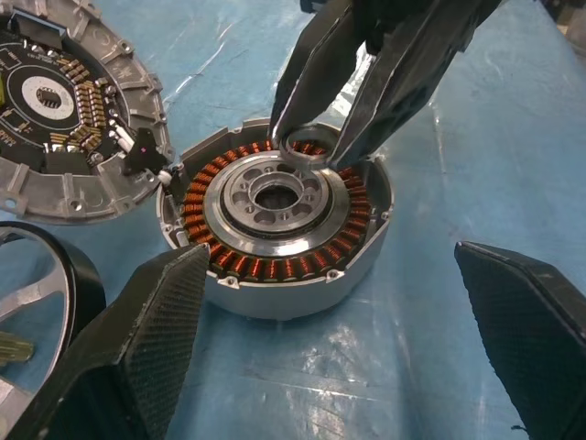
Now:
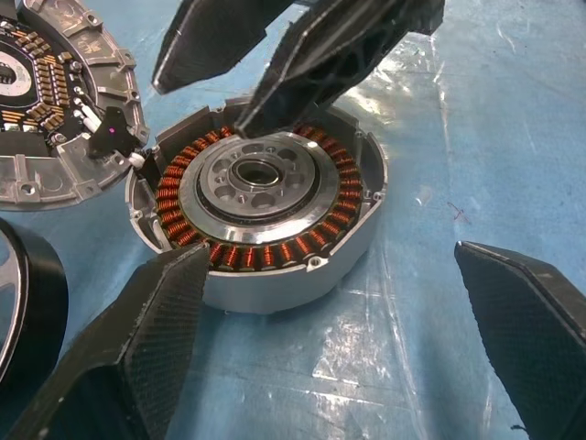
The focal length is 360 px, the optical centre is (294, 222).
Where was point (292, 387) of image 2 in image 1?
[308, 386]
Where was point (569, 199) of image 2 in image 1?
[551, 218]
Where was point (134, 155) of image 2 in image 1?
[162, 172]
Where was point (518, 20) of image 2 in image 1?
[505, 50]
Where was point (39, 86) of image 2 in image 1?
[80, 109]
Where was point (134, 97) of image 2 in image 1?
[161, 119]
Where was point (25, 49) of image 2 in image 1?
[68, 75]
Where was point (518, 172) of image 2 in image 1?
[506, 193]
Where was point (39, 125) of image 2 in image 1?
[81, 145]
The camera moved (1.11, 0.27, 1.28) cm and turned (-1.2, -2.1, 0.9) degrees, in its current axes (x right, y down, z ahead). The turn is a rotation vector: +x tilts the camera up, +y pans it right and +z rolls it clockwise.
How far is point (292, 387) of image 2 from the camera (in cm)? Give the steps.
In image 1: (308, 386)
Lens distortion: small
With the camera's turn undone = (308, 386) rotated by (1.2, 2.1, -0.9) degrees = (324, 377)
Shift in x = 324 − 292 = 32 px
Pixels from centre = 324 − 294 = 30 px
Depth = (focal length × move right − pixels from centre × move ahead) ÷ shift = (360 × 1.11 − 30 × 1.28) ÷ 32 = (399.6 − 38.4) ÷ 32 = 361.2 ÷ 32 = 11.3 cm
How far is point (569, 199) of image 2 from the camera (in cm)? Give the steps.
In image 1: (551, 218)
Lens distortion: small
With the camera's turn undone = (551, 218) rotated by (1.2, 2.1, -0.9) degrees = (571, 206)
Shift in y = 206 − 199 = 7 px, too small to triangulate
Depth ≈ 15.9 cm
